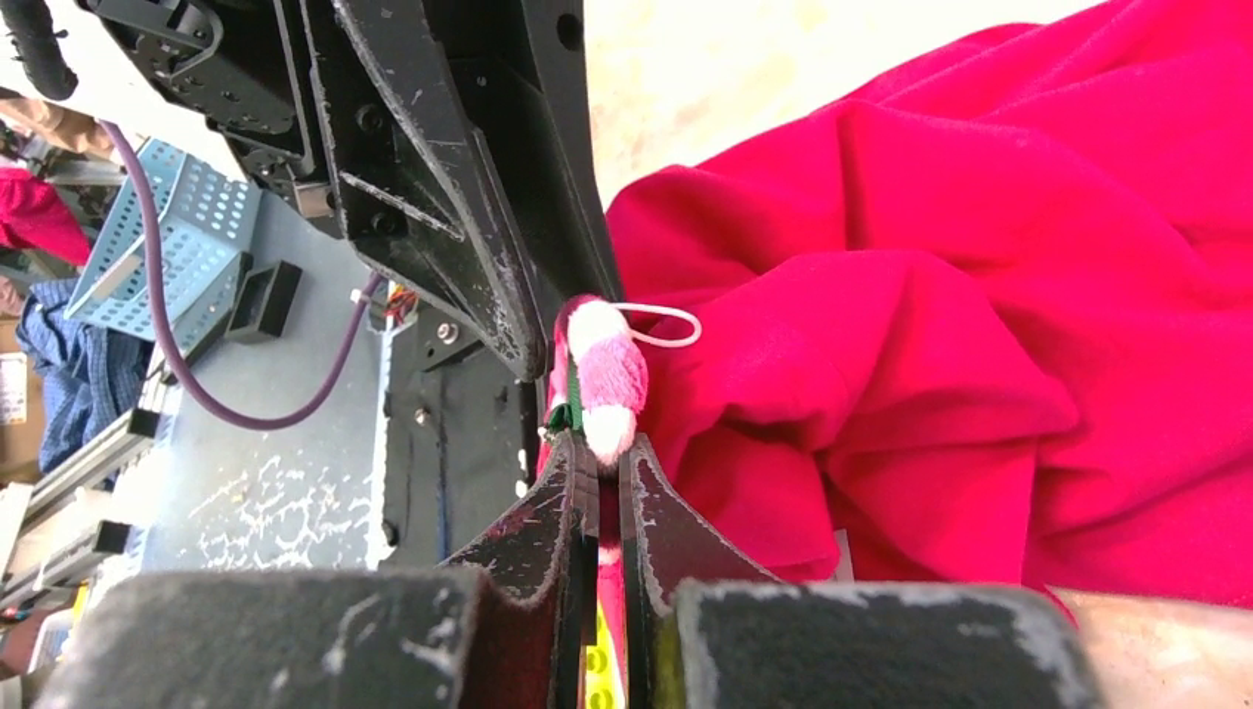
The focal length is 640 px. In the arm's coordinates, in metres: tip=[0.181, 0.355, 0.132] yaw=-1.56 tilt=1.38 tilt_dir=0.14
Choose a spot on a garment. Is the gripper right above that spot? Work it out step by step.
Garment: at (955, 306)
Going straight down, the gripper lands at: (609, 446)
Error right in the picture ≈ 0.074 m
Error up in the picture ≈ 0.037 m
Picture right, in the arm's axes = (cos(yaw), sin(yaw)) = (cos(-1.56), sin(-1.56)) = (0.011, -1.000)
Picture up, in the arm's axes = (-sin(yaw), cos(yaw)) = (1.000, 0.011)
Move = error right × picture right + error up × picture up = 0.074 × (0.011, -1.000) + 0.037 × (1.000, 0.011) = (0.038, -0.074) m
Goal = tip + move = (0.181, 0.355) + (0.038, -0.074) = (0.219, 0.281) m
Length of the move = √(0.038² + (-0.074)²) = 0.083 m
Lined up (within 0.02 m)? 0.083 ≥ 0.02, so no
